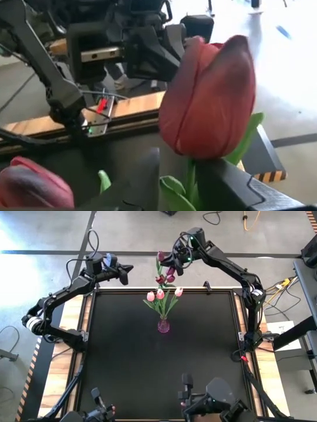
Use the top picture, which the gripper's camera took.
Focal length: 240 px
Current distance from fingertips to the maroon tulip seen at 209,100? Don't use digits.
thirty-four millimetres
